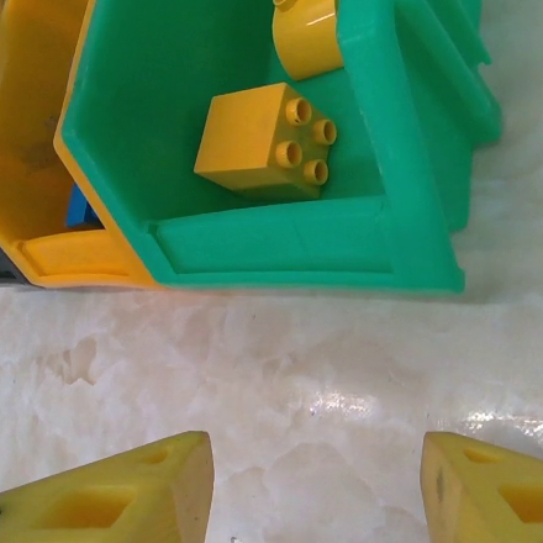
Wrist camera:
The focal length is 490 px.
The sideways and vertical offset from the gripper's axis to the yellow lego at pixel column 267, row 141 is 1.7 cm to the left and 4.1 cm up.
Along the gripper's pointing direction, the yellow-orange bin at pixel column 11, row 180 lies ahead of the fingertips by 17.8 cm.
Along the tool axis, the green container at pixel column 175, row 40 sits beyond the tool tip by 13.7 cm.
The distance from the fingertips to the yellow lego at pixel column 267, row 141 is 11.0 cm.
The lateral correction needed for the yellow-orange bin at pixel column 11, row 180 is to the left.
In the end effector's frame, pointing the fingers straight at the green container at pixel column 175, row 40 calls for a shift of 5.3 cm to the left and 7.2 cm up.
